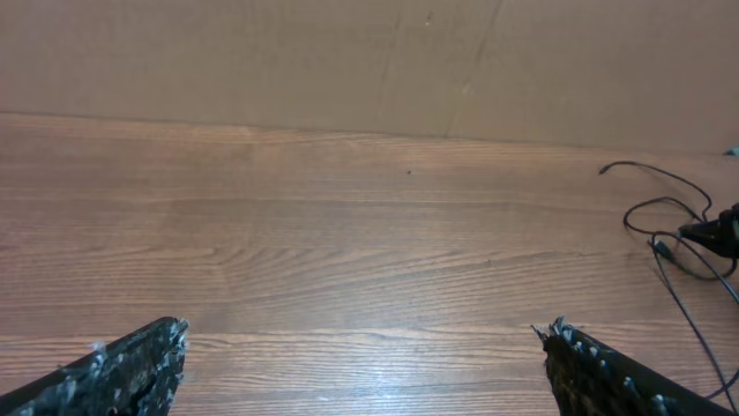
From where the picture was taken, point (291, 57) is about 59.2 cm away.
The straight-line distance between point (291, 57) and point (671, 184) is 79.5 cm.
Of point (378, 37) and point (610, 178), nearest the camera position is point (378, 37).
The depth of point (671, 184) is 77.2 cm.
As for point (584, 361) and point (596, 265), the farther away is point (596, 265).
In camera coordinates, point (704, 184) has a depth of 78.7 cm.
